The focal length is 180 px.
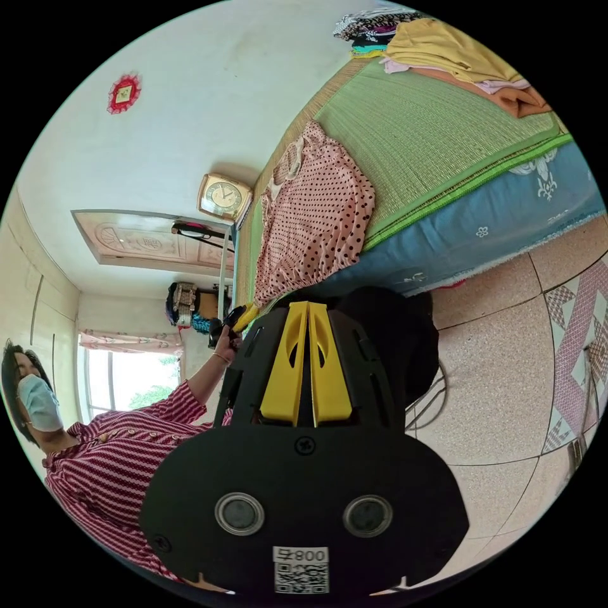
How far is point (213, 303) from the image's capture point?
2554 millimetres

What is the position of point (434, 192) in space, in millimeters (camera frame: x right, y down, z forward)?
(173, -159, 177)

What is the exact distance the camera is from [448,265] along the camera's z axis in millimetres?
288

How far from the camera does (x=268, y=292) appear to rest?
484 mm

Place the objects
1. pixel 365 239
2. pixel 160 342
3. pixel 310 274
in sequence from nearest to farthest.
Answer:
pixel 365 239, pixel 310 274, pixel 160 342

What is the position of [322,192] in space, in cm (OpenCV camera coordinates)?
(3.7, -30.3, 41.4)

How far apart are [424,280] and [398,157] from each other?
0.276 m

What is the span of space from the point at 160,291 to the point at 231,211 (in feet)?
7.474

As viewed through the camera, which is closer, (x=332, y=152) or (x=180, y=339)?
(x=332, y=152)

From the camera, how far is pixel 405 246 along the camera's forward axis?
0.248 metres

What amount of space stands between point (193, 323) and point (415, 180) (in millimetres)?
3073

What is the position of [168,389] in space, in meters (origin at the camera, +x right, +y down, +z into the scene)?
(-2.550, 1.483, 2.499)

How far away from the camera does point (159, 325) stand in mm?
2535

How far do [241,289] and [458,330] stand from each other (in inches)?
43.17

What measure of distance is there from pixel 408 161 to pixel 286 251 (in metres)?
0.399

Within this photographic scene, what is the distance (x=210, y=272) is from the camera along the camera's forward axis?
2.243 meters

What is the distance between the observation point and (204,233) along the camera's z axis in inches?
53.67

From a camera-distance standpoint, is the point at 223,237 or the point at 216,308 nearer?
the point at 223,237

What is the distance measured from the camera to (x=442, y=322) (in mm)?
590

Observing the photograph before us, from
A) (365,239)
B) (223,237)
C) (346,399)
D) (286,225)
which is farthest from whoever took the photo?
(223,237)

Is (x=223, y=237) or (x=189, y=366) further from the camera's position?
(x=189, y=366)

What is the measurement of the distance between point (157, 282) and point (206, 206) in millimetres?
1849

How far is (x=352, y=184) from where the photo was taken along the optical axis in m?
0.306
